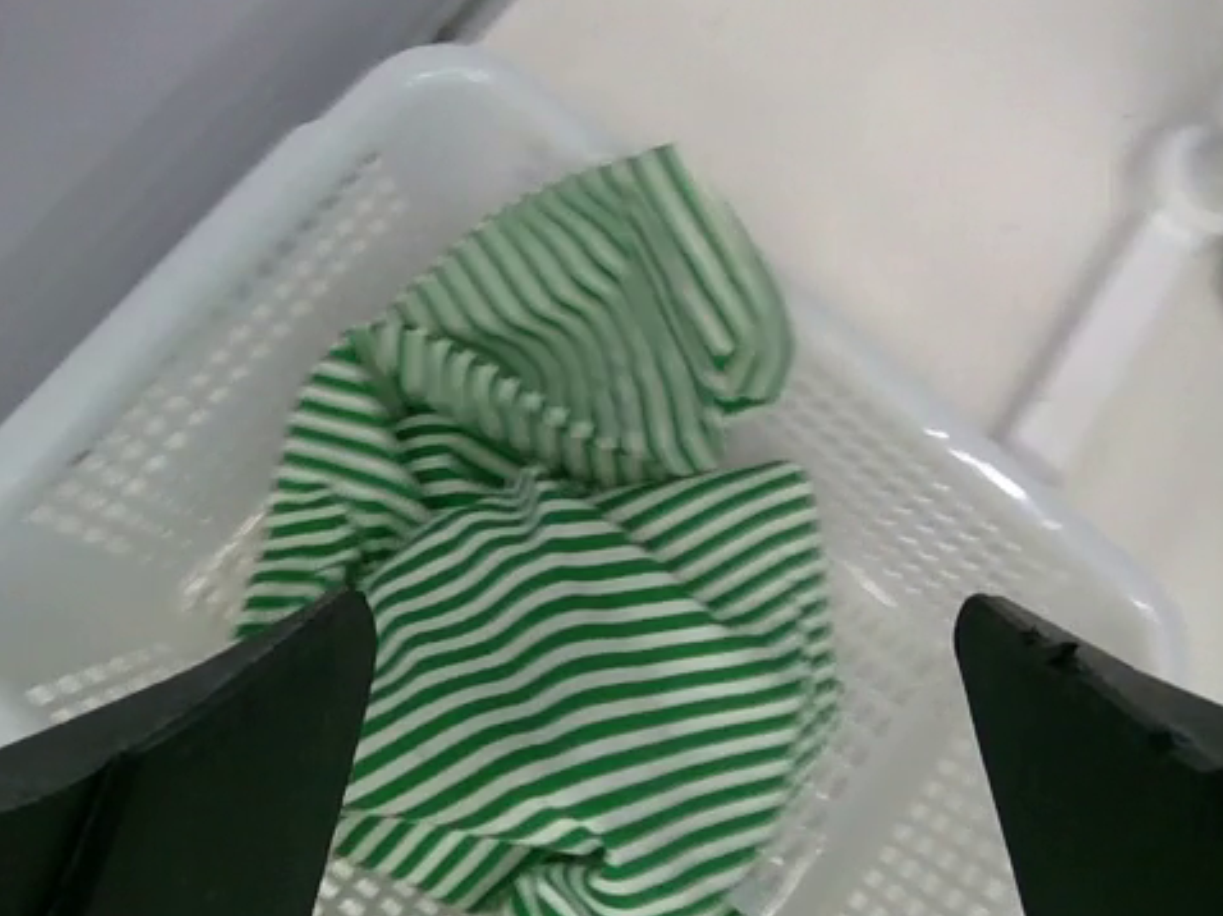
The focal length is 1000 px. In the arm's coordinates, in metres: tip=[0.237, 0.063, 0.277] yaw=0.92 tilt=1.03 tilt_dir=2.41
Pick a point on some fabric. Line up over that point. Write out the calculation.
Fabric: at (599, 715)
Spot straight below the gripper: (603, 634)
Error right in the image ≈ -0.001 m
Error up in the image ≈ -0.025 m
Image right, in the arm's axes = (cos(yaw), sin(yaw)) = (cos(0.92), sin(0.92)) = (0.606, 0.796)
Image up, in the arm's axes = (-sin(yaw), cos(yaw)) = (-0.796, 0.606)
Move = error right × image right + error up × image up = -0.001 × (0.606, 0.796) + (-0.025) × (-0.796, 0.606) = (0.019, -0.016) m
Target = tip + move = (0.237, 0.063) + (0.019, -0.016) = (0.256, 0.047) m
Length of the move = √(0.019² + (-0.016)²) = 0.025 m
Lined up to begin with (within 0.02 m)? 0.025 ≥ 0.02, so no
